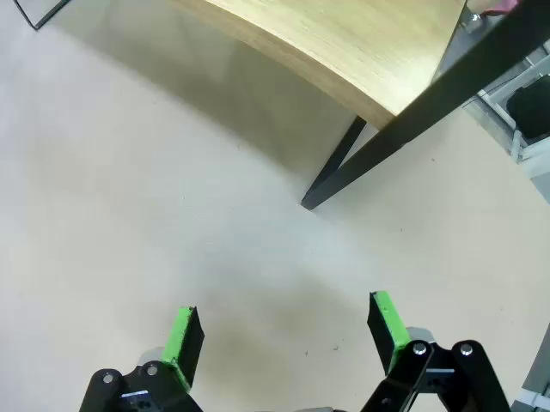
What's the depth of the surface at (322, 287) in this frame (cm)? Reply in plain English.
Answer: The depth is 25.6cm.
I want to know how far the surface at (94, 288) is from the camera. Measure in cm. Reply in plain English.
Answer: Depth: 23.0cm.
Could you work out the distance between the surface at (75, 166) and the surface at (413, 192) (cm)? Reply in plain English.
Answer: Close to 32.5cm.
Say the depth of the surface at (75, 166). Measure in cm. Reply in plain English.
Answer: Close to 24.4cm.
Estimate depth: the surface at (294, 333). Measure in cm. Reply in plain English.
Answer: It's roughly 24.7cm from the lens.
What depth does the camera see the surface at (190, 207) at (cm)? Reply in plain English.
Answer: 25.3cm or so.
The surface at (413, 192) is how far from the camera (cm)? Reply in plain English.
Answer: Its depth is about 28.2cm.
